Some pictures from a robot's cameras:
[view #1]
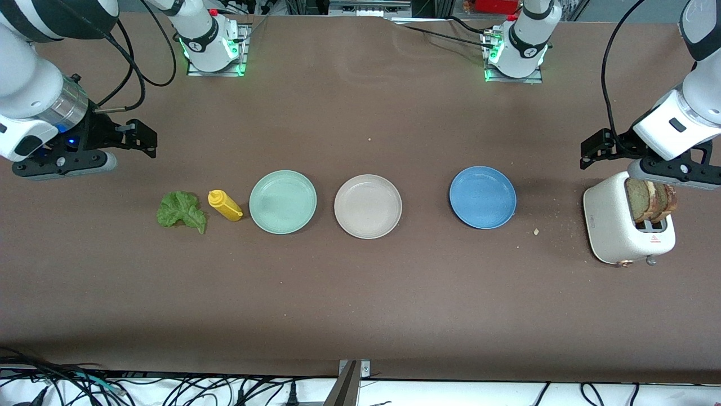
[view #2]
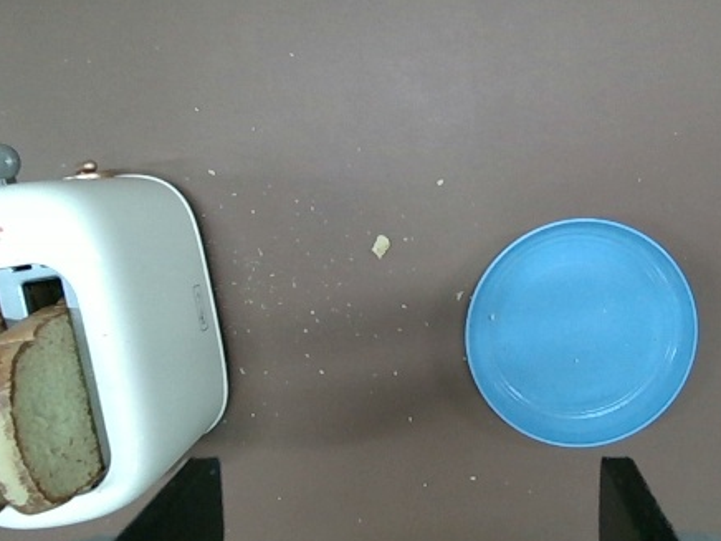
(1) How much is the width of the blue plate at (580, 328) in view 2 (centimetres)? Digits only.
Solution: 19.9
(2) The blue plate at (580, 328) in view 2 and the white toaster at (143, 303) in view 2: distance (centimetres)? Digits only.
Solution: 35.0
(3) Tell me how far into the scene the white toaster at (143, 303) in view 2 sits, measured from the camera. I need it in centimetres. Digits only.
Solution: 42.7
